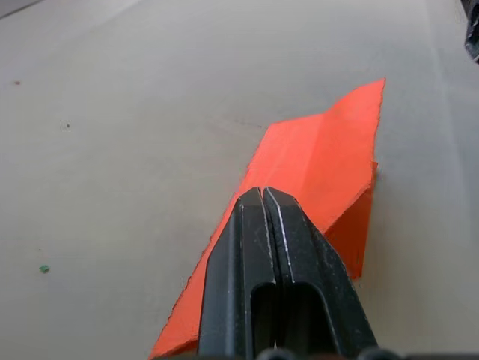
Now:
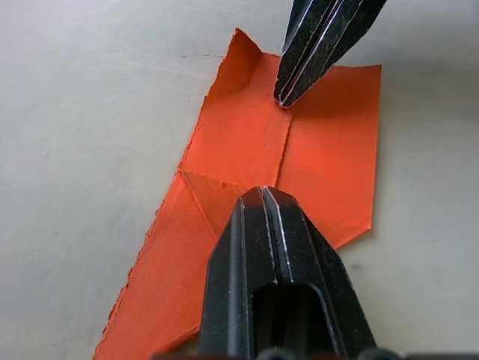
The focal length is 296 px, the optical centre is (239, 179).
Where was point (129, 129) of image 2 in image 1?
[198, 168]
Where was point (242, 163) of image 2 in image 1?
hidden
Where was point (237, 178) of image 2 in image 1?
hidden
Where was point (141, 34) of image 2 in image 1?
[212, 98]
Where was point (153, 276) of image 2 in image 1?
hidden
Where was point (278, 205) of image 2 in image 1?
on the gripper
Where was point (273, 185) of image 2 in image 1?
hidden
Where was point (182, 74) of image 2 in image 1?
[240, 136]
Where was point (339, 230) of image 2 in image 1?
hidden
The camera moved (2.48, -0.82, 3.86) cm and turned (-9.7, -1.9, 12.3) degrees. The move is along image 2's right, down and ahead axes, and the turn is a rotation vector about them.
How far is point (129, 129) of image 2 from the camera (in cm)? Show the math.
Same point in image 1: (198, 168)
Lens distortion: small
Corrected for the turn = (198, 168) rotated by (9.7, 1.9, -12.3) degrees = (200, 126)
Parallax in x = 200 − 129 = 71 px
Pixels from centre = 200 − 239 = -39 px
Depth = (focal length × move right − pixels from centre × move ahead) ÷ parallax = (296 × 2.48 − (-39) × 3.86) ÷ 71 = (734.08 − (-150.54)) ÷ 71 = 884.62 ÷ 71 = 12.5 cm
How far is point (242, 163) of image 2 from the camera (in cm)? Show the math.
Same point in image 1: hidden, so can't triangulate
Depth by eye ≈ 11.1 cm
